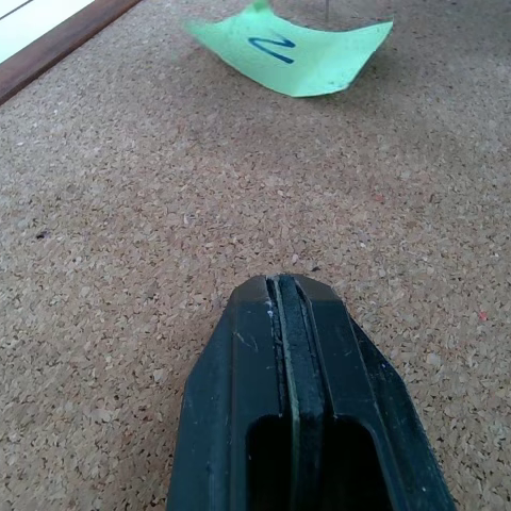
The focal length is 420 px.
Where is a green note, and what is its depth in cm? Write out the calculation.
Pixel: (297, 61)
Endpoints: (192, 33), (364, 63)
Size in the image = √((364 - 192)² + (63 - 33)²) = 175 px
Actual size ≈ 7.6 cm
Depth = focal length · actual size / size in the image = 420 · 7.6 / 175 = 18.2 cm
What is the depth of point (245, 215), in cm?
12.5
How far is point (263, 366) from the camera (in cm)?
6.5
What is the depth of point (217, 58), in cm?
17.7
